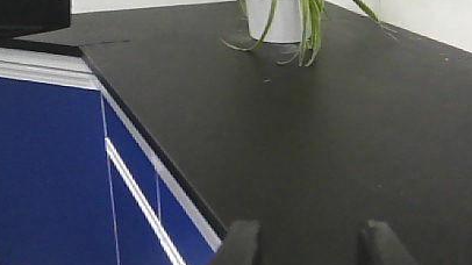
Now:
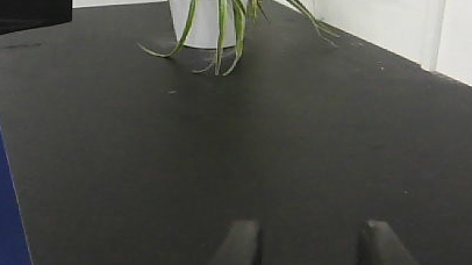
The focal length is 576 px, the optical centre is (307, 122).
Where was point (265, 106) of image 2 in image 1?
[355, 92]
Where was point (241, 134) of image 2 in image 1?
[343, 115]
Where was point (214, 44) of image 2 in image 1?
[294, 39]
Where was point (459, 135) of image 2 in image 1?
out of view
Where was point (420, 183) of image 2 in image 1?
out of view
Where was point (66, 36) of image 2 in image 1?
[150, 33]
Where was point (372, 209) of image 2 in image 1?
out of view
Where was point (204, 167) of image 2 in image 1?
[323, 143]
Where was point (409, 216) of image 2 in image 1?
out of view
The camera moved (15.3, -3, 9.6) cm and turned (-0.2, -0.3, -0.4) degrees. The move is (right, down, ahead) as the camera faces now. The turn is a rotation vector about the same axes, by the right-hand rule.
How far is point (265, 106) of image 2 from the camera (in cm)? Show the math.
In image 1: (355, 92)
Lens distortion: small
Corrected for the turn = (355, 92) rotated by (0.2, 0.3, 0.4) degrees = (358, 90)
Disparity in x = 358 - 265 = 93 px
Pixels from centre = 358 - 307 = 51 px
Depth = (focal length · move right - pixels from centre · move ahead) / disparity = (576 · 15.3 - 51 · 9.6) / 93 = (8812.8 - 489.6) / 93 = 8323.2 / 93 = 89.5 cm
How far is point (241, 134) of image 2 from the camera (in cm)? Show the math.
In image 1: (343, 115)
Lens distortion: small
Corrected for the turn = (343, 115) rotated by (0.2, 0.3, 0.4) degrees = (346, 113)
Disparity in x = 346 - 241 = 105 px
Pixels from centre = 346 - 307 = 39 px
Depth = (focal length · move right - pixels from centre · move ahead) / disparity = (576 · 15.3 - 39 · 9.6) / 105 = (8812.8 - 374.4) / 105 = 8438.4 / 105 = 80.4 cm
